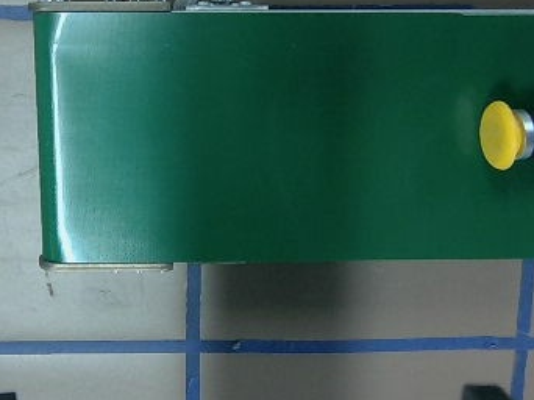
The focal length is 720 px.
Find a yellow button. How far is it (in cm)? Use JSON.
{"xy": [501, 130], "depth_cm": 40.9}
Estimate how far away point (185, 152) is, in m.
0.426
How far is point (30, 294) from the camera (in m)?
0.519
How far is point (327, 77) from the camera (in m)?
0.420
